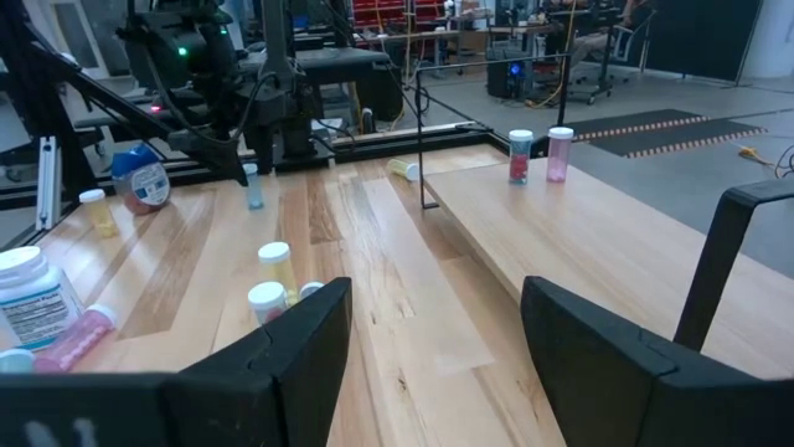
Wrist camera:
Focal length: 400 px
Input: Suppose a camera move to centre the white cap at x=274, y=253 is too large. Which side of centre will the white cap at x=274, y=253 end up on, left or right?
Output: Right.
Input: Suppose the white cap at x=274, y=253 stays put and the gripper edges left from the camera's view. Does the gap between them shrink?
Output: Yes.
